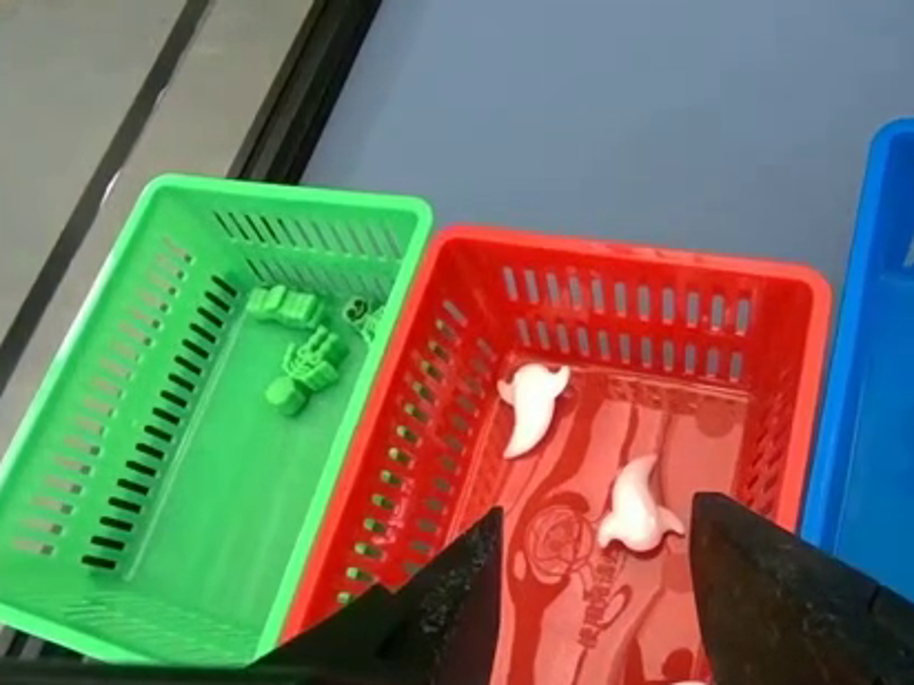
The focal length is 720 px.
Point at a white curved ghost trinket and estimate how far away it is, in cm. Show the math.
Location: (535, 389)
Opposite edges: (533, 364), (533, 446)
Apparent span = 446 − 364 = 82 px
True span ≈ 2.8 cm
Depth = focal length × true span ÷ apparent span = 720 × 2.8 ÷ 82 = 24.6 cm
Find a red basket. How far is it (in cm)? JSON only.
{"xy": [682, 331], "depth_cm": 21.4}
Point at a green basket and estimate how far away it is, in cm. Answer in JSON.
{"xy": [136, 544], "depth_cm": 25.6}
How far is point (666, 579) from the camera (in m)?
0.215
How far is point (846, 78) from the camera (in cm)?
26.8
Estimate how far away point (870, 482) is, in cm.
21.2
